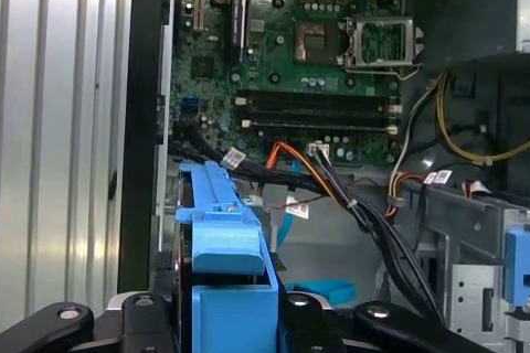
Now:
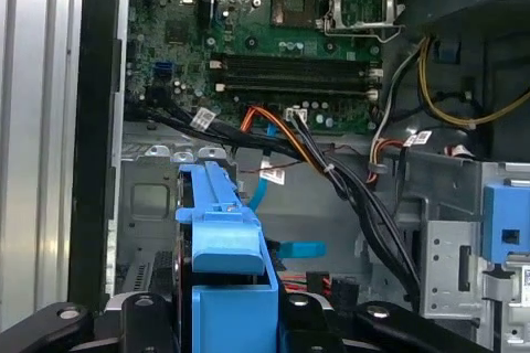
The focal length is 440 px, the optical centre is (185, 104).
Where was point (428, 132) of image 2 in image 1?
[448, 172]
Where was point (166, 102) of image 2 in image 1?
[193, 136]
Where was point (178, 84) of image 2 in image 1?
[204, 119]
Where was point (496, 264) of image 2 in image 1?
[517, 306]
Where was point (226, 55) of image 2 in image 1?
[251, 91]
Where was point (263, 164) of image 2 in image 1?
[288, 200]
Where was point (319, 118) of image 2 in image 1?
[340, 152]
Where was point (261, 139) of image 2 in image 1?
[286, 176]
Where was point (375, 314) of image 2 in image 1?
on the gripper
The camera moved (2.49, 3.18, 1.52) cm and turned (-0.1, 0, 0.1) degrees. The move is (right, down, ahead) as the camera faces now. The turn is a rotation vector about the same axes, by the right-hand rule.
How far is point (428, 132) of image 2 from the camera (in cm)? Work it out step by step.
In image 1: (448, 172)
Lens distortion: small
With the camera's turn undone = (448, 172) rotated by (0.1, 0, -0.1) degrees = (448, 171)
Parallax in y = 171 − 132 = 39 px
Pixels from centre = 171 − 104 = 67 px
Depth = (focal length × move down − pixels from centre × move ahead) ÷ parallax = (440 × 3.18 − 67 × 1.52) ÷ 39 = (1399.2 − 101.84) ÷ 39 = 1297.36 ÷ 39 = 33.3 cm
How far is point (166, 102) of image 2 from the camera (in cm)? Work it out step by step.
In image 1: (193, 136)
Lens distortion: small
With the camera's turn undone = (193, 136) rotated by (0.1, 0, -0.1) degrees = (193, 135)
Parallax in y = 135 − 102 = 33 px
Pixels from centre = 135 − 104 = 31 px
Depth = (focal length × move down − pixels from centre × move ahead) ÷ parallax = (440 × 3.18 − 31 × 1.52) ÷ 33 = (1399.2 − 47.12) ÷ 33 = 1352.08 ÷ 33 = 41.0 cm
